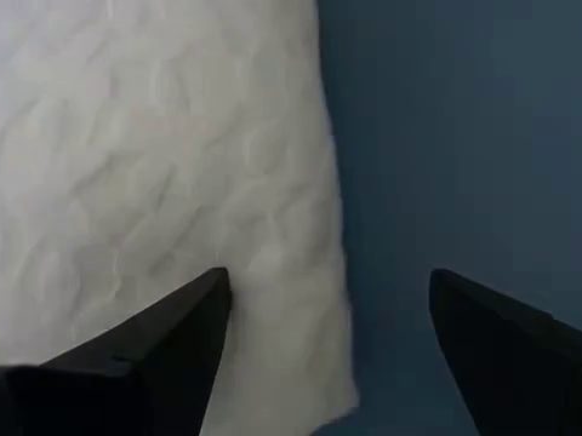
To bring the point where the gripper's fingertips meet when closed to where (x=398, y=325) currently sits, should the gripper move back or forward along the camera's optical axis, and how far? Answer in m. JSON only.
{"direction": "forward", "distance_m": 0.028}

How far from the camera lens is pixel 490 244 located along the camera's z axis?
0.135 meters

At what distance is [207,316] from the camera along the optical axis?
0.087 meters

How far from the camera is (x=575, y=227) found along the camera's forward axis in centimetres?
12.8

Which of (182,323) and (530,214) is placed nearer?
(182,323)

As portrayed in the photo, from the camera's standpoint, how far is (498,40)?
6.04 inches

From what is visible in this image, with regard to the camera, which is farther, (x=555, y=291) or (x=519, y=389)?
(x=555, y=291)

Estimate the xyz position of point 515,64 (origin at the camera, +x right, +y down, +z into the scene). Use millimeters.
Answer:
(87, -59, 149)

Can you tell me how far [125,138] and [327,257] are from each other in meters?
0.068

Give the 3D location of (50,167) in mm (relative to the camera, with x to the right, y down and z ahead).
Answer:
(-71, -15, 117)

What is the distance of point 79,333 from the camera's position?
0.114 metres

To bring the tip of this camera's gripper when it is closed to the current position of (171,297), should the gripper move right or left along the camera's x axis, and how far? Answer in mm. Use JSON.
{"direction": "left", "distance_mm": 39}

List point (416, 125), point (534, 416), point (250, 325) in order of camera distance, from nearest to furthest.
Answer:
point (534, 416) → point (250, 325) → point (416, 125)

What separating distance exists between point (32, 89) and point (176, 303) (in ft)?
0.288

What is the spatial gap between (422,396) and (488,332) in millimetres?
62

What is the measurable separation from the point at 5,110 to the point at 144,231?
5.8cm

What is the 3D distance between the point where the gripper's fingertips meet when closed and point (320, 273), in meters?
0.008

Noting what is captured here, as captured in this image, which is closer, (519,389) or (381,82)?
(519,389)

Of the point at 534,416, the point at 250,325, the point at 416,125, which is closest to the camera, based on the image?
the point at 534,416

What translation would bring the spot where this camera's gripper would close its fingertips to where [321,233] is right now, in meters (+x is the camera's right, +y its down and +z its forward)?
(-0.004, -0.016, 0.007)

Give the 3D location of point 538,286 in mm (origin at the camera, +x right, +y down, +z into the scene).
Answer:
(82, 23, 127)

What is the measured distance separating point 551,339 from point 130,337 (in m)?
0.072

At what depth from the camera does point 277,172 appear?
11.3 cm

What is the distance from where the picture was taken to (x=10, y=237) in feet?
0.385

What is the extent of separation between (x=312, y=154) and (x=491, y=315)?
0.064m

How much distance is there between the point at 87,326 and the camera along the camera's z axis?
114 mm

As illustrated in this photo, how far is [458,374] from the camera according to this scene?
0.091 meters
